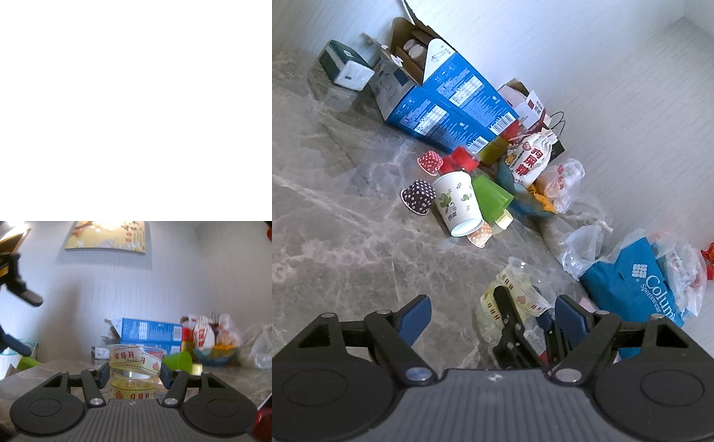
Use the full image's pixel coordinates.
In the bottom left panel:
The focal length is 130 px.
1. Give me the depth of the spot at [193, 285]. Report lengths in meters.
Approximately 0.999 meters
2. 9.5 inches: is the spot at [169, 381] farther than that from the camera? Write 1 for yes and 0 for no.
0
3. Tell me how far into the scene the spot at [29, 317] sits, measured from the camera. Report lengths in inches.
Approximately 27.5 inches
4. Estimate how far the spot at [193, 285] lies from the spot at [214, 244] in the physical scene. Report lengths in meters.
Approximately 0.593 meters
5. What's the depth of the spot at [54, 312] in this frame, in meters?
Approximately 0.749 meters
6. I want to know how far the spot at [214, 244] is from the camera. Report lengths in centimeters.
Approximately 87.4 centimeters
